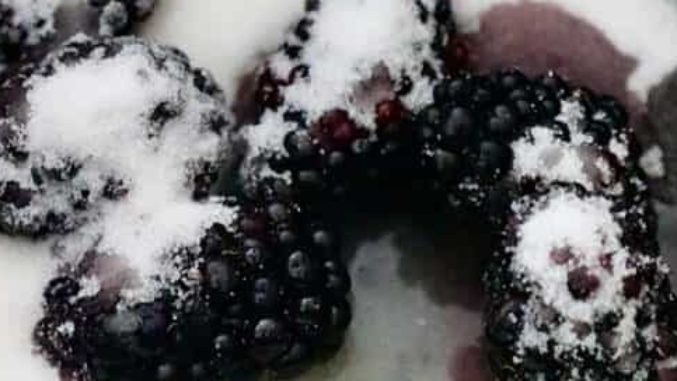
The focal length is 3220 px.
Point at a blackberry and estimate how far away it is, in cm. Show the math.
Position in the image: (198, 306)
Endpoints: (37, 345), (345, 269)
Apparent size = √((345 - 37)² + (345 - 269)²) = 317 px
Physical size ≈ 2.9 cm
Depth = focal length · physical size / apparent size = 3220 · 2.9 / 317 = 29.5 cm
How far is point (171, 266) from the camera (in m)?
0.29
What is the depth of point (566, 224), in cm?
29.2
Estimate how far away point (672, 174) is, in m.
0.31
